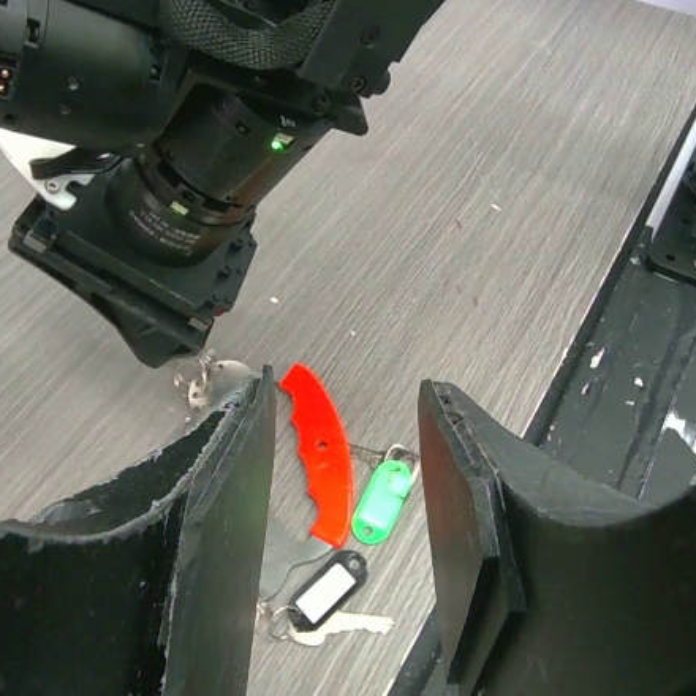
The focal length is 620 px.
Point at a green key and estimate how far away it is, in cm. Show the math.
Position in the image: (388, 489)
Opposite edges: (364, 543), (399, 462)
Span in pixels = √((399 - 364)² + (543 - 462)²) = 88 px
True span ≈ 4.9 cm
Depth = focal length · true span / span in pixels = 620 · 4.9 / 88 = 34.5 cm
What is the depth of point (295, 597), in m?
0.322
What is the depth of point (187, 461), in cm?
9.3
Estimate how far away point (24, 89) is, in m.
0.176
